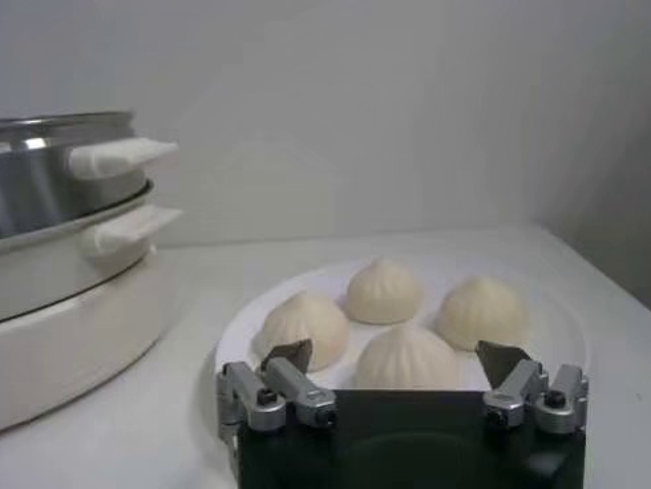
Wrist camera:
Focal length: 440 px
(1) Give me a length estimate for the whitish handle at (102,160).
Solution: Roughly 93 millimeters
